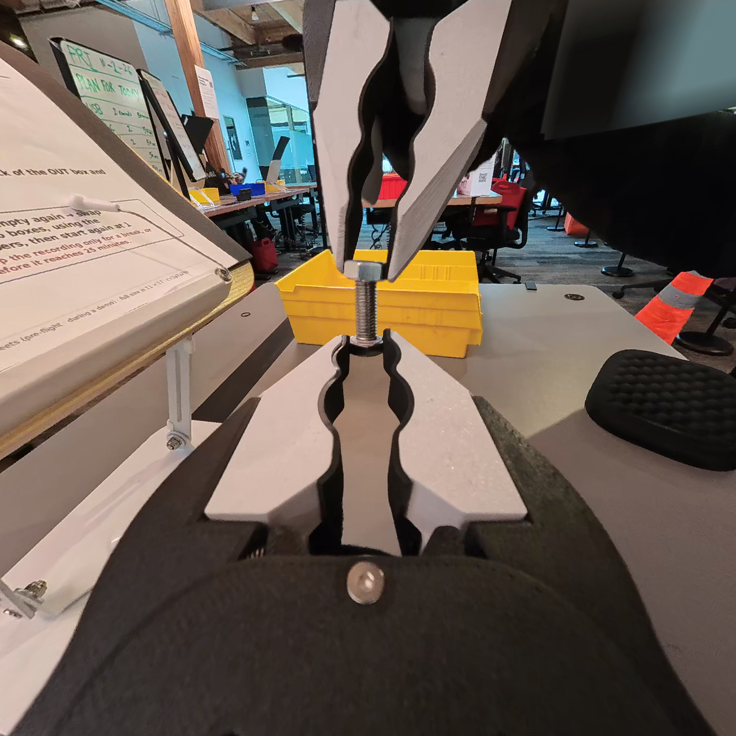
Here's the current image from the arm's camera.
Is pixel (262, 253) nearer to the camera than the grey table at (538, 358), or the other way round?
The grey table at (538, 358)
Tell me the distance from the viewpoint to the orange cone at (673, 306). I need it in mm.
1195 millimeters
Work out how far the nut at (365, 341) is from the yellow bin at (418, 314). I need it in mm.
287 millimeters
How far away does the tilted stand at (79, 239) sit from the point where this was shot? I need it in mm.
183 millimeters
